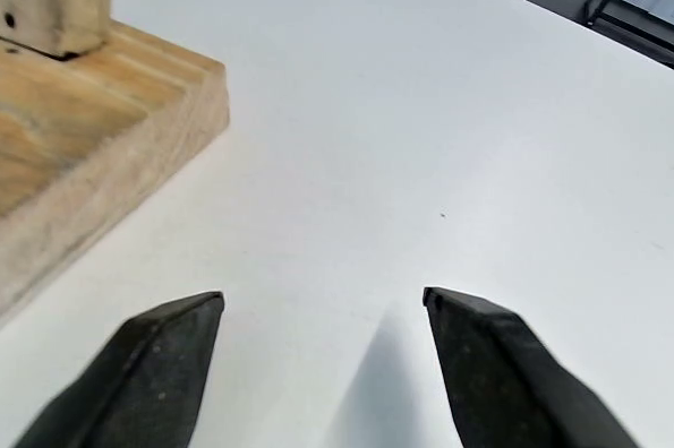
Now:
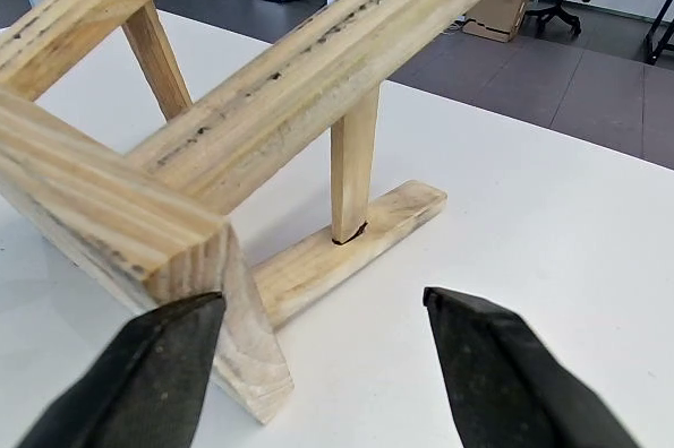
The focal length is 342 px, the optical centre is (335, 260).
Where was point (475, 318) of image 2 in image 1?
on the gripper
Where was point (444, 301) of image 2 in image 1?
on the gripper
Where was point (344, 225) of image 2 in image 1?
moved
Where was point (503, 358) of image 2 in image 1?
on the gripper
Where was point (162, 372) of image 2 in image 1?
on the gripper
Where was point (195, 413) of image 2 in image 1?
on the gripper
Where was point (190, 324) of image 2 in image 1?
on the gripper
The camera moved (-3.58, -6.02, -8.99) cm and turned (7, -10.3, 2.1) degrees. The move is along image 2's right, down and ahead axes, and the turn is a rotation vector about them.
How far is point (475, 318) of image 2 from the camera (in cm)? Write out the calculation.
In image 1: it moves with the camera, so can't triangulate
Depth by eye ≈ 7.4 cm
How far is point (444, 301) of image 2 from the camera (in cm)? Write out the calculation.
In image 1: it moves with the camera, so can't triangulate
Depth by eye ≈ 9.0 cm
